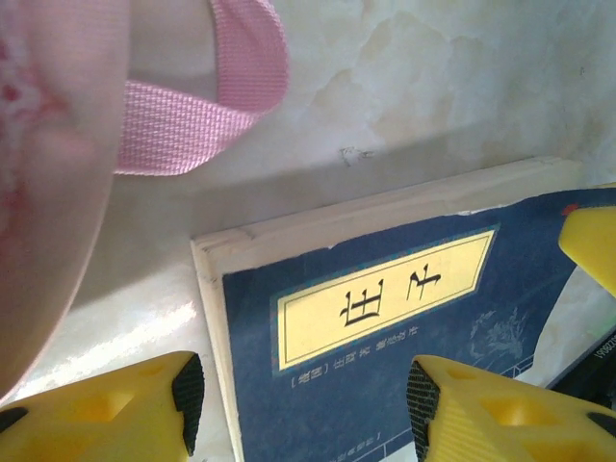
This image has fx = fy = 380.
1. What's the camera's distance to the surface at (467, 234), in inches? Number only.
5.5
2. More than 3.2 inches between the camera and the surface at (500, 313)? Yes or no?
Yes
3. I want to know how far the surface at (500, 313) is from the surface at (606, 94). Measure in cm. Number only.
14.7
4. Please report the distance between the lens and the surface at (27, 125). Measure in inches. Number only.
3.6
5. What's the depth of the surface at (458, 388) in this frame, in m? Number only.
0.073
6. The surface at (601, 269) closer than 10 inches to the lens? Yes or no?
Yes
